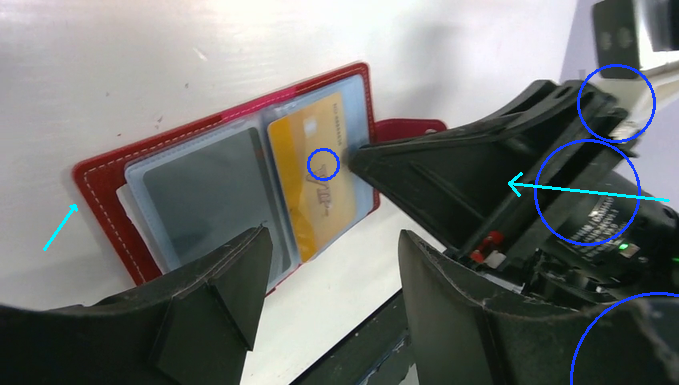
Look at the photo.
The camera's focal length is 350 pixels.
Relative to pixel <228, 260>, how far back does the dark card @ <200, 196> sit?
Close to 4.7 cm.
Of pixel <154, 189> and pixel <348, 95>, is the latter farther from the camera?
Yes.
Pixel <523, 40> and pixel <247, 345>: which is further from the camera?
I'd go with pixel <523, 40>.
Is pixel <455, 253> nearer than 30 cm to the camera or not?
Yes.
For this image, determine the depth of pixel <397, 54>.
Close to 23.9 cm.
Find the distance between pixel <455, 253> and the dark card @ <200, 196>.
Around 12.9 cm.
